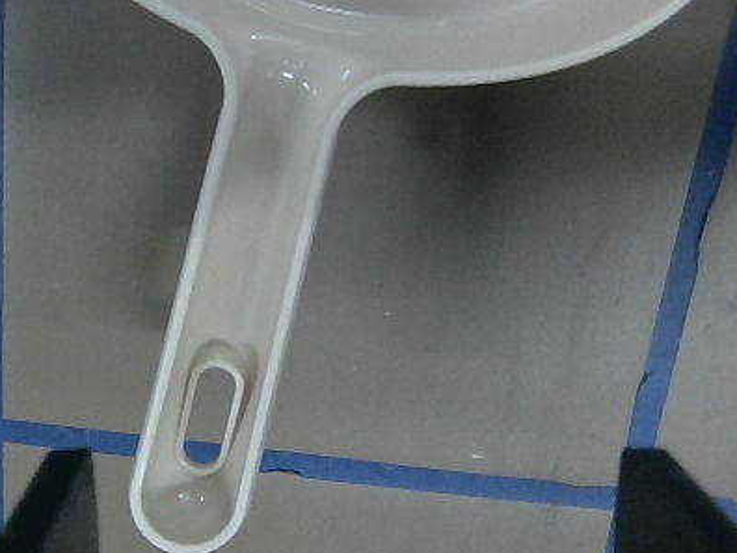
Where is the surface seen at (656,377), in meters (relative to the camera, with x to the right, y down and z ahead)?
(0.100, 0.035, 0.316)

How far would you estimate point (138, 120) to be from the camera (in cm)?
28.0

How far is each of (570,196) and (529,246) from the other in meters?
0.021

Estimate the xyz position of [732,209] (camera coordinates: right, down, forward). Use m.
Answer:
(0.119, -0.022, 0.297)

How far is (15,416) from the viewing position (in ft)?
1.027

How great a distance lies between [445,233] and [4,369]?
0.542ft

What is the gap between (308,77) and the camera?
229 mm

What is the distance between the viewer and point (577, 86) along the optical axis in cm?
28.2

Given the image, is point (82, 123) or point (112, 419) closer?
point (82, 123)

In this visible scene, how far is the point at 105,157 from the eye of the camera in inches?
11.17

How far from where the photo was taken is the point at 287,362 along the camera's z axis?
1.016ft

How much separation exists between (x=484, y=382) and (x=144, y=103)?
15.2 centimetres

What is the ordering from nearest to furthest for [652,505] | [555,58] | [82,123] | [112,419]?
1. [652,505]
2. [555,58]
3. [82,123]
4. [112,419]

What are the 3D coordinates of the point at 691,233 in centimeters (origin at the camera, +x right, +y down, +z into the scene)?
(10.7, -1.4, 29.9)

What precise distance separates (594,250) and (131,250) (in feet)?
0.516

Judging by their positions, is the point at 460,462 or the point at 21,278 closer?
the point at 21,278

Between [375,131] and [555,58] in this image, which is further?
[375,131]

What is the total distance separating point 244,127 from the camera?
8.48 inches

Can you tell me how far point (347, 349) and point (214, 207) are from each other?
0.369ft

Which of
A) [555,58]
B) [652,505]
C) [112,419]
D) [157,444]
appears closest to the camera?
[652,505]

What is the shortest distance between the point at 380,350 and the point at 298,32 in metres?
0.117

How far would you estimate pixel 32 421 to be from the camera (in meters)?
0.314

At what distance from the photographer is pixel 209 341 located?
216 millimetres
